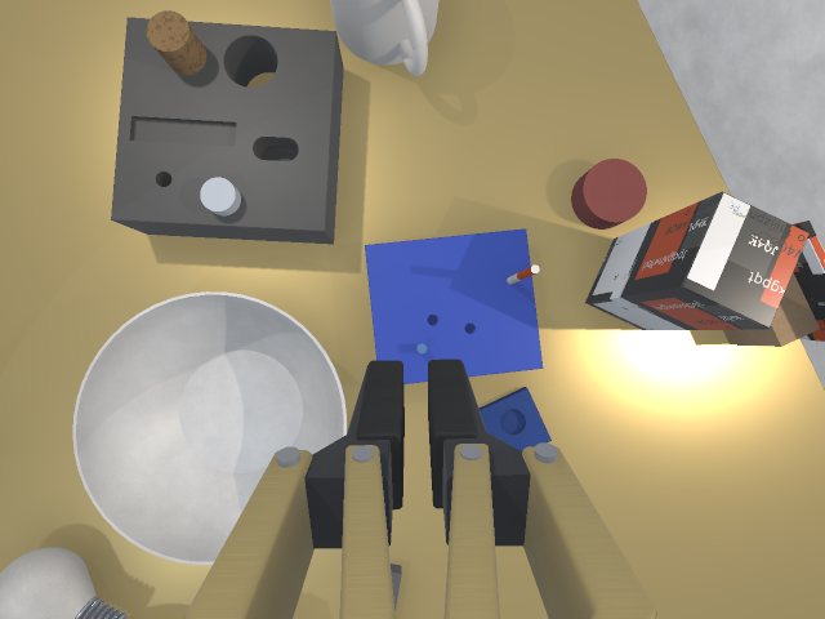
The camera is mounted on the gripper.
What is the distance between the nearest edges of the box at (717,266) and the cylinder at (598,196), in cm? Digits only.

0.9

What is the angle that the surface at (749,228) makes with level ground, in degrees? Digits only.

0

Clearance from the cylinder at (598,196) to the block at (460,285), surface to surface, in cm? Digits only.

5.1

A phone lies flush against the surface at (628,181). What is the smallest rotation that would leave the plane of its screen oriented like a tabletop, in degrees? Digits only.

0

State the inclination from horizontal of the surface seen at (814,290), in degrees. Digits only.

79

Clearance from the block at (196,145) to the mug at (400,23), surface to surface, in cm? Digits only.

1.4

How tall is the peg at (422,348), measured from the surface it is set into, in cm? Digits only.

1.2

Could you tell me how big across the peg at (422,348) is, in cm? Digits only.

0.7

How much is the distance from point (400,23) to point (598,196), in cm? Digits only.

19.3

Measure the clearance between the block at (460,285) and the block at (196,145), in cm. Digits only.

2.7

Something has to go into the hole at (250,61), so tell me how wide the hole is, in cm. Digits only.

3.8

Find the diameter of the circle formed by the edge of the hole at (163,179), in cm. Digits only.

1.1

